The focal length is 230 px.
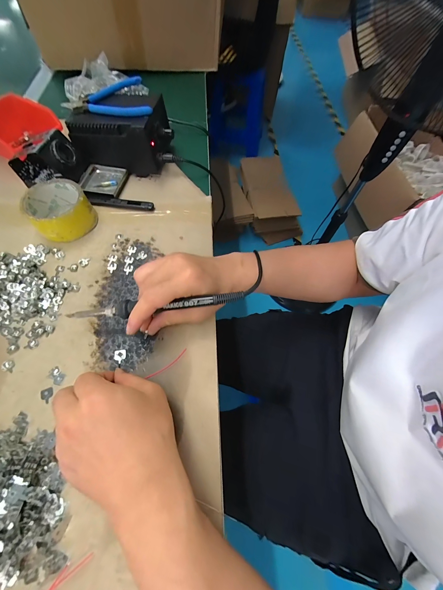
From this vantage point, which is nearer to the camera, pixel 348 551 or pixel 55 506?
pixel 55 506

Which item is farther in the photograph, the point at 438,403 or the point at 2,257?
the point at 2,257

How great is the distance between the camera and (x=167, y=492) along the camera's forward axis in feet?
0.568

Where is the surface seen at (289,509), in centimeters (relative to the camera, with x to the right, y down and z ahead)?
(10.7, 34.1, 37.2)

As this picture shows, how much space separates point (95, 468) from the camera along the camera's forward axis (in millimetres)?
181

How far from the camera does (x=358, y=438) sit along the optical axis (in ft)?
0.939

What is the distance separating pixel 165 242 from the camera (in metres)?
0.370

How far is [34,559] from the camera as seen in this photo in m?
0.206

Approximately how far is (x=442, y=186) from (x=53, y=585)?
5.555 feet

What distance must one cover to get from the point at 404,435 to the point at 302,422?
18.4cm

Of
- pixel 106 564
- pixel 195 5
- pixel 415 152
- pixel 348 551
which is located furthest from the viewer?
pixel 415 152

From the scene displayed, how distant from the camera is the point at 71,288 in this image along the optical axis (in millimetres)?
328

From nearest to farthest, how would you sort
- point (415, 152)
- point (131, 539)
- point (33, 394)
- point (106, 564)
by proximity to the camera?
1. point (131, 539)
2. point (106, 564)
3. point (33, 394)
4. point (415, 152)

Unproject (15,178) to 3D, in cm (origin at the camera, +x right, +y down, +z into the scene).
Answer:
(-37.0, -20.8, 42.0)

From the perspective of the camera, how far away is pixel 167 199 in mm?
413

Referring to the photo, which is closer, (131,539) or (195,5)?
(131,539)

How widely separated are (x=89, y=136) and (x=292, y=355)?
0.524 metres

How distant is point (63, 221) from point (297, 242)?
126.5 centimetres

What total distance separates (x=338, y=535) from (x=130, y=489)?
1.201 feet

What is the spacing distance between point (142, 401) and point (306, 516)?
360 mm

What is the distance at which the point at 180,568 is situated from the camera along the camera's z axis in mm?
155

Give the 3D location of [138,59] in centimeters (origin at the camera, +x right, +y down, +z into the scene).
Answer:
(-22.5, -63.7, 63.3)

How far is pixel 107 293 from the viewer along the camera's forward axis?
329 mm
